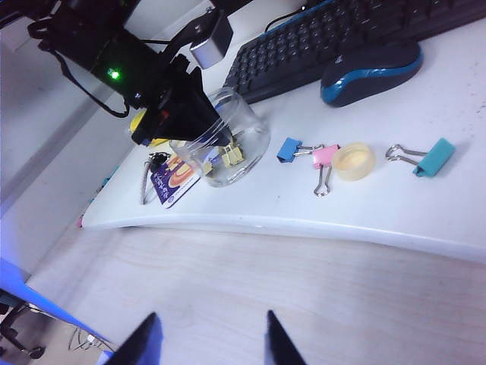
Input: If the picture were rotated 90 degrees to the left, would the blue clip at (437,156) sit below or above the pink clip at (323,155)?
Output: above
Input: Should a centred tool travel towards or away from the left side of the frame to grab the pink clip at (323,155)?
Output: away from
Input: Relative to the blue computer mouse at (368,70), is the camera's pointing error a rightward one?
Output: no
